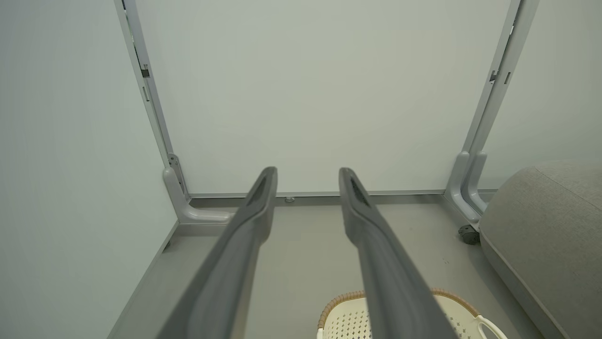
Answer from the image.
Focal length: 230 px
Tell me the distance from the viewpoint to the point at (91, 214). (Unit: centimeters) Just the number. 38.6
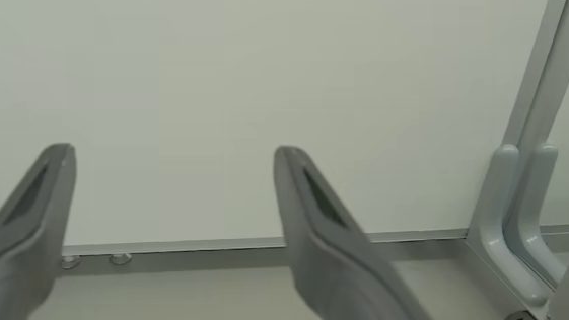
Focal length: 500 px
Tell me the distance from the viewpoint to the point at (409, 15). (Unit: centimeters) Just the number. 69.4
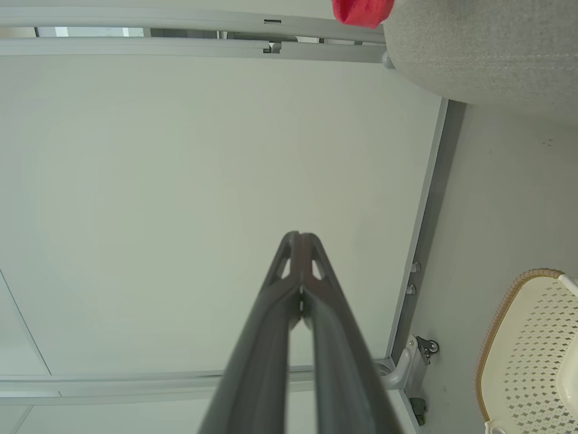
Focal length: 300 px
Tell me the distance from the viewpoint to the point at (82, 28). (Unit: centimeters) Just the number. 58.2
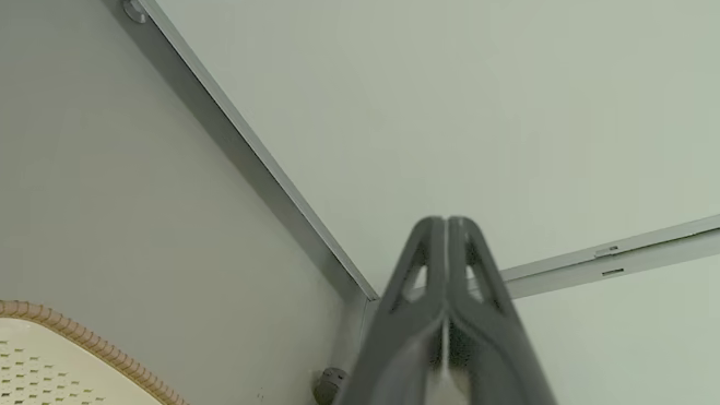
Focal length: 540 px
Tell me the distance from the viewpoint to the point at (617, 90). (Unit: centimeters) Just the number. 63.7
